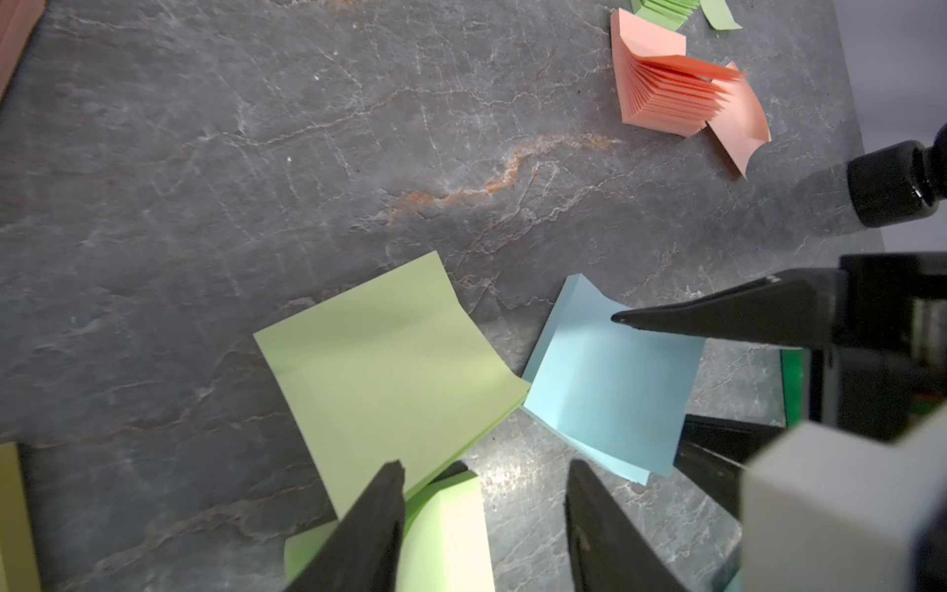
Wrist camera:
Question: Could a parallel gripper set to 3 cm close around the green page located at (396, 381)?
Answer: No

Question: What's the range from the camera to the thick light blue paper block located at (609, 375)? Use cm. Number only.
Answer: 15.8

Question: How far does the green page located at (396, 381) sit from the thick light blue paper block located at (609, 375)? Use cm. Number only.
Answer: 9.9

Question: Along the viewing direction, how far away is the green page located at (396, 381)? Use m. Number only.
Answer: 0.128

